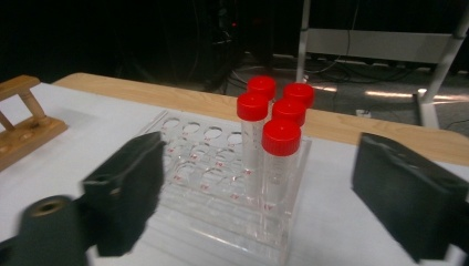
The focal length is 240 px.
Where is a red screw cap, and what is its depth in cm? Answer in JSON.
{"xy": [289, 109], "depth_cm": 14.8}
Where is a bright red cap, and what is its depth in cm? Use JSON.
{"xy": [261, 84], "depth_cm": 17.3}
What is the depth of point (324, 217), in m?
0.226
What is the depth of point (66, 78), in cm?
58.9
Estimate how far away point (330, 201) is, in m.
0.239
